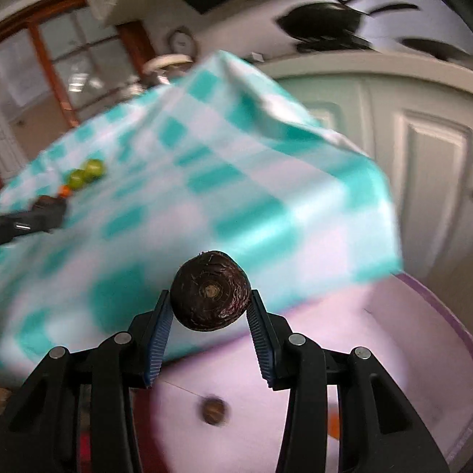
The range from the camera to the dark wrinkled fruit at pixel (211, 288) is 4 inches.
